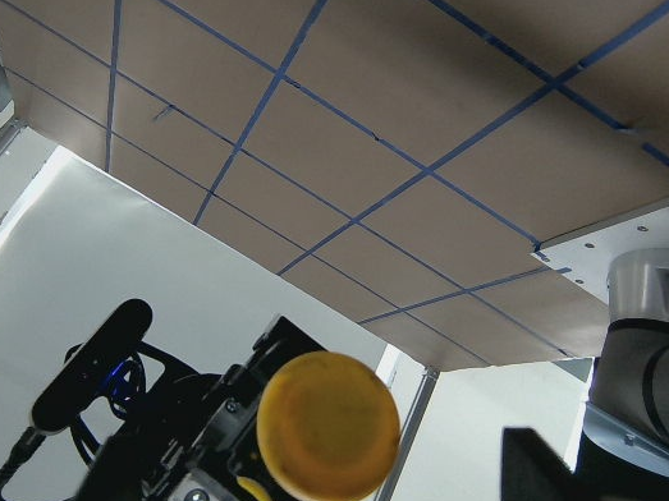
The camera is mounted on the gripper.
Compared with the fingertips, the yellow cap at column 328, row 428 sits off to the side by 0.3 centimetres to the right.
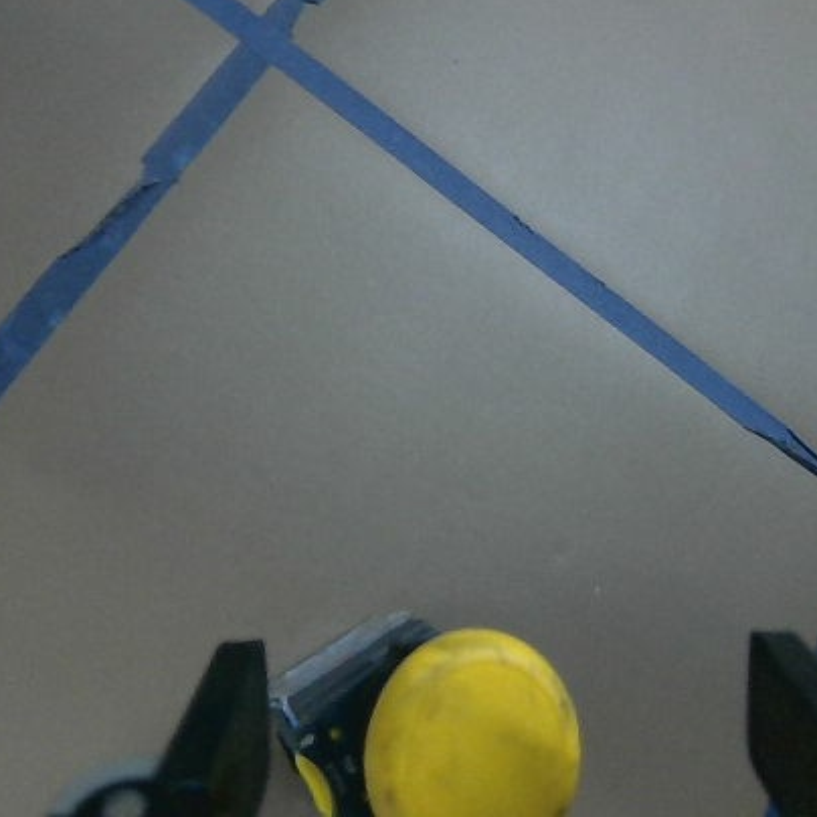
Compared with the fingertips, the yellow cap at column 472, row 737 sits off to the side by 0.4 centimetres to the left.
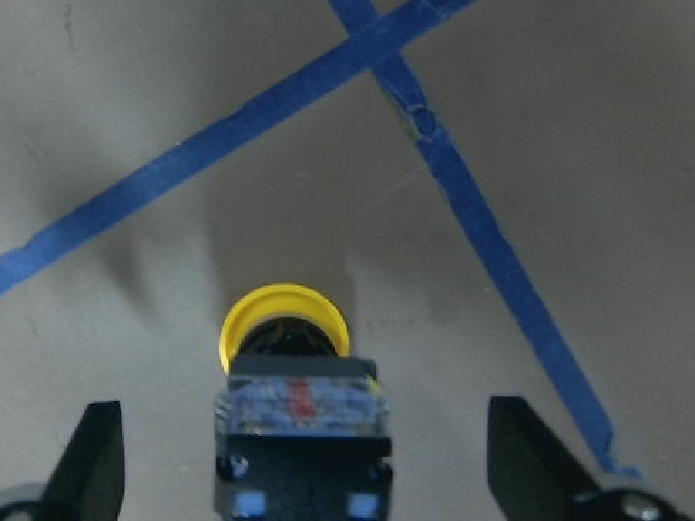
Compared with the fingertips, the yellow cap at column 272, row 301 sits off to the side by 0.6 centimetres to the left.
